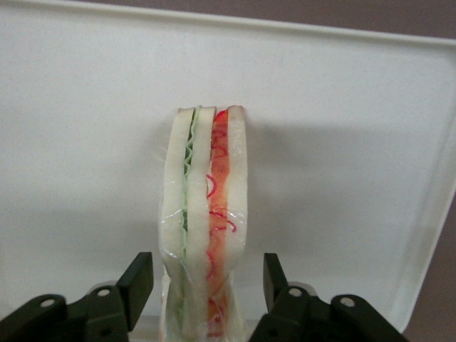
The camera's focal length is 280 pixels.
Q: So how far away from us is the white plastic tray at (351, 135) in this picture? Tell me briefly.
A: It's roughly 0.205 metres from the lens.
